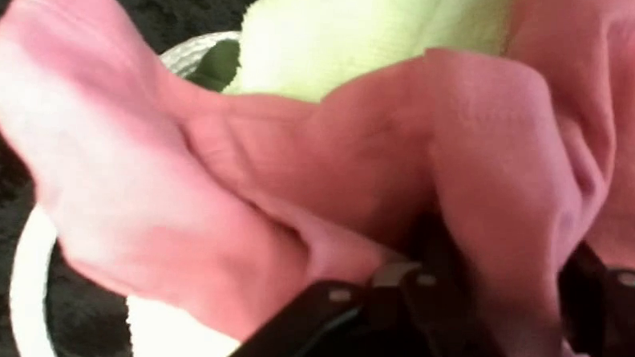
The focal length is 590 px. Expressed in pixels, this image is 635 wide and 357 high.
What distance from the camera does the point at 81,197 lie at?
0.151 meters

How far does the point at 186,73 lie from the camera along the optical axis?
241 mm

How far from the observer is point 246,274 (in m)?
0.151

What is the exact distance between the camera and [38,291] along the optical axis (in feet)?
0.929

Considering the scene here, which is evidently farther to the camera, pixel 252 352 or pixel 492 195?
pixel 492 195

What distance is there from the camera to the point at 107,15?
15.8 cm

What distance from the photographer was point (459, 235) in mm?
134

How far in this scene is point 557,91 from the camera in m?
0.140

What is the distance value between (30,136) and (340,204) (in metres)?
0.076

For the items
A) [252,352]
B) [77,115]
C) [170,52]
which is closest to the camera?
[252,352]

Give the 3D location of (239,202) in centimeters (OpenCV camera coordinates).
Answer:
(-2.0, 0.6, 15.4)

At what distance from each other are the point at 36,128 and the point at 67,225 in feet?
0.080

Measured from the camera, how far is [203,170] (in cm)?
15.8

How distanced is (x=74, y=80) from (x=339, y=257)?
2.99 inches

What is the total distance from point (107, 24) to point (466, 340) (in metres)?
0.119

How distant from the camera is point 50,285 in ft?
0.947

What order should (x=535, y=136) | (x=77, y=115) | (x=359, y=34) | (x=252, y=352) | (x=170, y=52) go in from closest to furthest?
(x=252, y=352) < (x=535, y=136) < (x=77, y=115) < (x=359, y=34) < (x=170, y=52)

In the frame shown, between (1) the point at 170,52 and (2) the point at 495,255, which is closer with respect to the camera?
(2) the point at 495,255

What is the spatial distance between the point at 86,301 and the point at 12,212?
0.169 feet

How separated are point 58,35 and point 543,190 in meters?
0.120

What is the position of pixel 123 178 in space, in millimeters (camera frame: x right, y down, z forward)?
(-47, 0, 150)

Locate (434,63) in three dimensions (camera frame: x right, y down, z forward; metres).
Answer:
(0.028, -0.027, 0.137)

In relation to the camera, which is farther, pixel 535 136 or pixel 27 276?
pixel 27 276
